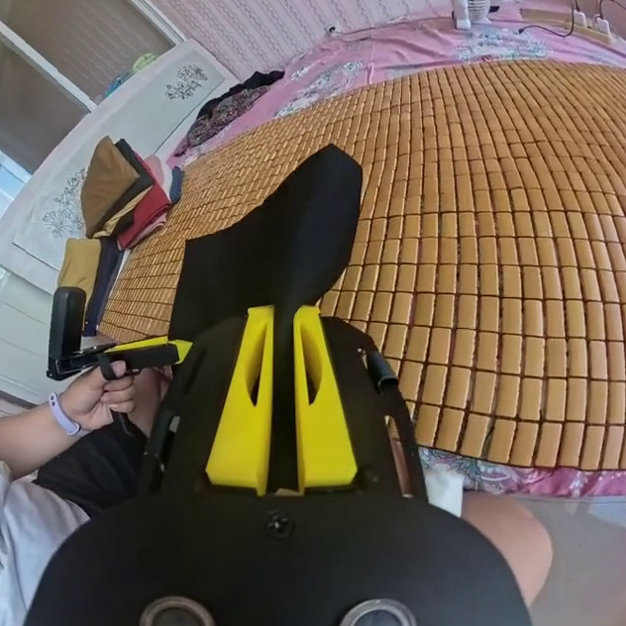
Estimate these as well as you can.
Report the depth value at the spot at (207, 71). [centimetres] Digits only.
137.5

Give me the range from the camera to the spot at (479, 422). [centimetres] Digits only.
23.1

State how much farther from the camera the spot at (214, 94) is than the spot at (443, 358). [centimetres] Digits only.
116.6

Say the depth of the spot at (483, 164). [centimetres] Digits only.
34.9

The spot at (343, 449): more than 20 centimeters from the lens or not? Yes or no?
No

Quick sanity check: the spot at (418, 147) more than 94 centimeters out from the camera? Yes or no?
No

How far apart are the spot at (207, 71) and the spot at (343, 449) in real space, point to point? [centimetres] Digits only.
224.2

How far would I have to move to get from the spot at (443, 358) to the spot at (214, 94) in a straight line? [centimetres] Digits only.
205.9

